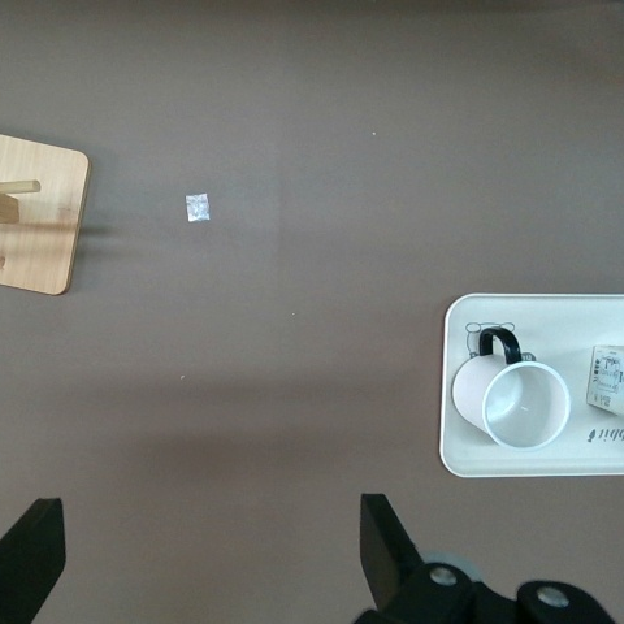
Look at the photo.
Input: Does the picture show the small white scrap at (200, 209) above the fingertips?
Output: Yes
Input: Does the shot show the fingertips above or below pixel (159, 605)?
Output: Above
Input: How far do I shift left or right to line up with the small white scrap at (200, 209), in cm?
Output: 4.3 centimetres left
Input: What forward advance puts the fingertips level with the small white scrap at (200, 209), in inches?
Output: Approximately 16.5 inches
